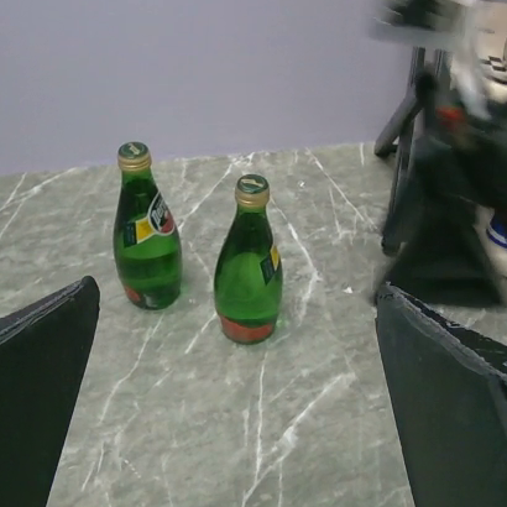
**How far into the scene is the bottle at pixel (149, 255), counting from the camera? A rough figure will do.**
It's roughly 18 inches from the lens.

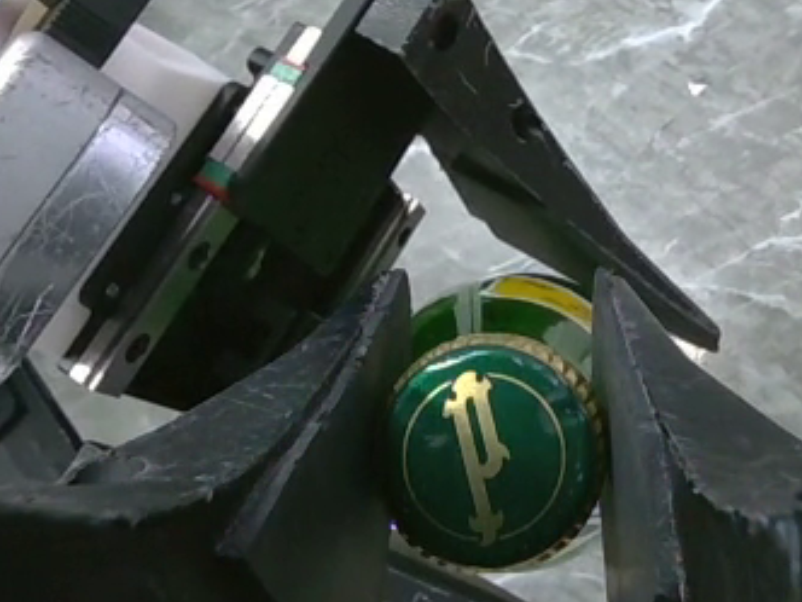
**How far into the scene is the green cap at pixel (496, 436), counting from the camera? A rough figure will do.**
It's roughly 4 inches from the lens.

